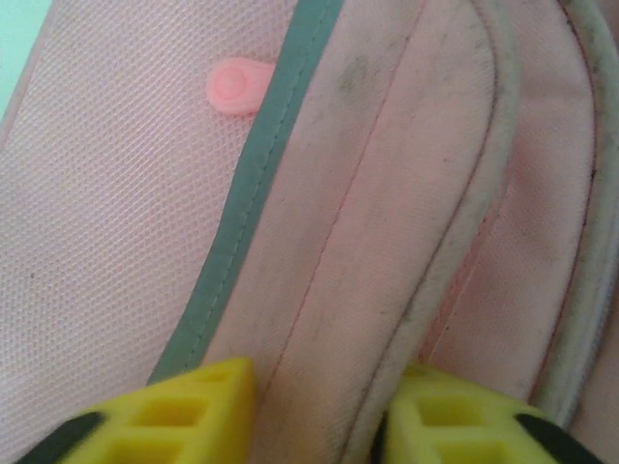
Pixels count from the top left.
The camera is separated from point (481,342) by 90 millimeters.
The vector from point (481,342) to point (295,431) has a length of 48 millimeters.
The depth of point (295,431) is 76 millimeters.
